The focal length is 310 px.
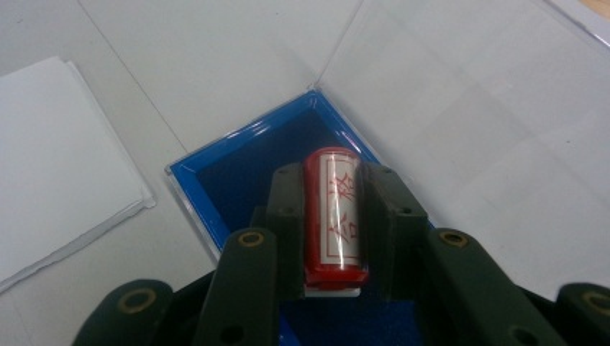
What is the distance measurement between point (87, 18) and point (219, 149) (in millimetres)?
136

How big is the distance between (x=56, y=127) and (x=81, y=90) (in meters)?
0.02

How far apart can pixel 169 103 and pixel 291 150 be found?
0.08m

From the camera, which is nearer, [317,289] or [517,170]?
[317,289]

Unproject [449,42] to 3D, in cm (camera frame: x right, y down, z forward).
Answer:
(9.7, -8.7, 20.7)

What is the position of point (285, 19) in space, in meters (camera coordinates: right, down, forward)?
(-0.012, -0.101, 0.203)

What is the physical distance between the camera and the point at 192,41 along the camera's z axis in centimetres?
19.0

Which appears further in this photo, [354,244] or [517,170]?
[517,170]

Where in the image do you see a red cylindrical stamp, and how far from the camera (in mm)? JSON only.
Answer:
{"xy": [331, 216], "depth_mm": 95}

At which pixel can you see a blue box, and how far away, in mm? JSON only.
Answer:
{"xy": [245, 173], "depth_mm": 141}

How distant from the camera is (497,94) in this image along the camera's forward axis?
193 mm

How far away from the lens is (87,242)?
0.14m

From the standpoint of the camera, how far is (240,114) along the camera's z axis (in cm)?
17.2

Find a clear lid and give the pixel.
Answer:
(466, 130)

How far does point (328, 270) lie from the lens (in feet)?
0.29

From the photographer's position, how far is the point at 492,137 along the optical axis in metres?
0.18

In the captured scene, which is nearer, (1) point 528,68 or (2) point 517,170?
(2) point 517,170

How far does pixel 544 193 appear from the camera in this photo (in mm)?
167

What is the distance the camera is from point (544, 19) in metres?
0.23

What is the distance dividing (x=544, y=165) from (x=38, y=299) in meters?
0.26
